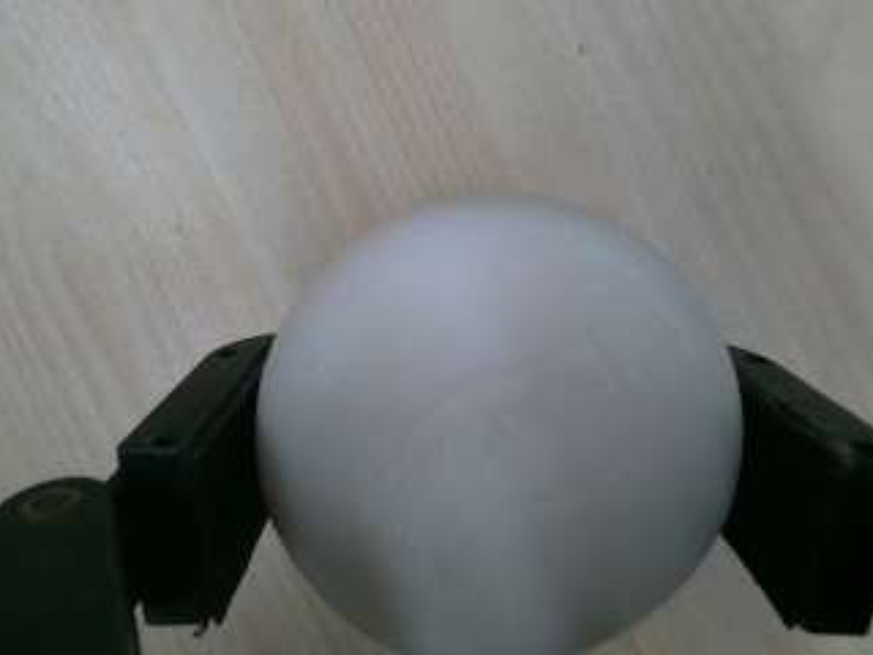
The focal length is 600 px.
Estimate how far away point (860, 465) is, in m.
0.06
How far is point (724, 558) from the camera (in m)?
0.14
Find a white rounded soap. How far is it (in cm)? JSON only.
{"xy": [500, 399], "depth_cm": 6.8}
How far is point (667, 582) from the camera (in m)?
0.07
